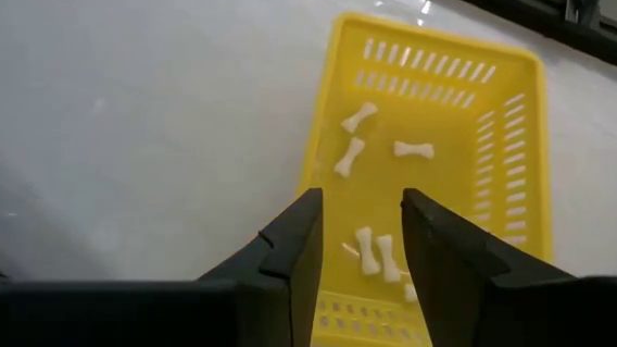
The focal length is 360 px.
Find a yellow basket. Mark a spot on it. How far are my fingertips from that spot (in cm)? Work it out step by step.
Where the fingertips would meet: pixel (371, 208), depth ≈ 10.9 cm
Yellow basket: pixel (526, 151), depth ≈ 17.9 cm
Ahead = object depth - fingertip depth = 17.9 - 10.9 = 7.0 cm
Right of the fingertips ≈ 8.6 cm
Down from the fingertips ≈ -1.7 cm
Straight-line distance = √(ahead² + right² + down²) = √(7.0² + 8.6² + (-1.7)²) = 11.2 cm
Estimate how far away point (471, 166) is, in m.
0.216
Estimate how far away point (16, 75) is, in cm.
21.3
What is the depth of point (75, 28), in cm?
22.7
